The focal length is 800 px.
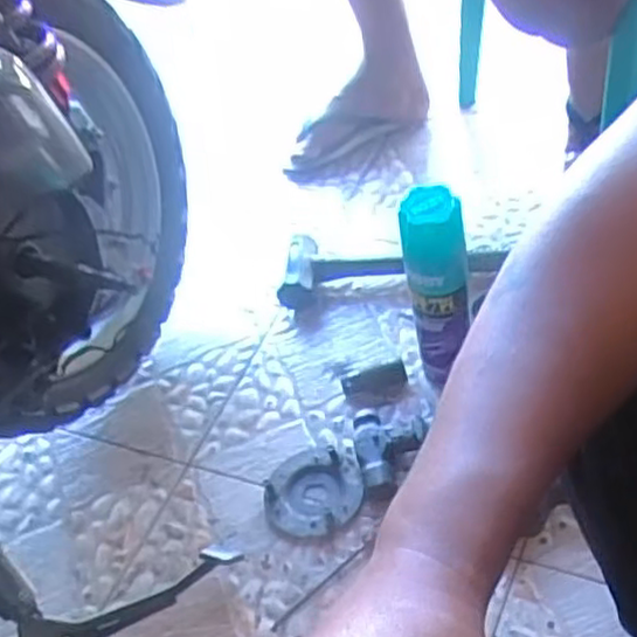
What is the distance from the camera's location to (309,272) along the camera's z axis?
1.089 metres

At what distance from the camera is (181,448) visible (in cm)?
98.4

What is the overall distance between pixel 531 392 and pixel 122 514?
72.3cm

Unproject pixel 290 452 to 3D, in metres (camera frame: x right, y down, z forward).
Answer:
(-0.032, 0.161, 0.942)

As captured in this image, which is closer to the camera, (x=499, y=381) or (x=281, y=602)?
(x=499, y=381)

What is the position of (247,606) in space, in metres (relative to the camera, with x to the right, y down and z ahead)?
(-0.076, 0.302, 0.818)

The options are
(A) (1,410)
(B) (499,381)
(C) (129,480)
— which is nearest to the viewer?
(B) (499,381)

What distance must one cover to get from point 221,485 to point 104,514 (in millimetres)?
136

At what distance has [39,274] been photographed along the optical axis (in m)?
0.780

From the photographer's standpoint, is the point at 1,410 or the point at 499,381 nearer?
the point at 499,381

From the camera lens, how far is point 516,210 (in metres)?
1.172

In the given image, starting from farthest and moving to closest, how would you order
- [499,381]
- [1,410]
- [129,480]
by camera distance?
[129,480], [1,410], [499,381]

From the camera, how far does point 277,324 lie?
110.8 centimetres

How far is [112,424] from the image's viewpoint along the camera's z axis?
3.393ft

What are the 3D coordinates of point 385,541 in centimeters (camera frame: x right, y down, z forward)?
(2.6, 8.9, 30.8)

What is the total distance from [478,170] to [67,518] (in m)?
0.786

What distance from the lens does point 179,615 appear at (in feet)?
2.715

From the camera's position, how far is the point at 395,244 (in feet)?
3.940

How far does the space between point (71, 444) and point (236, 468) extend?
0.218 m

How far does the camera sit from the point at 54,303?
31.83 inches

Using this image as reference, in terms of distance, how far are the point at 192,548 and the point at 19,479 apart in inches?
9.98

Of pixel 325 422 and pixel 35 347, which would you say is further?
pixel 325 422

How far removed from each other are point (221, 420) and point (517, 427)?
28.86 inches
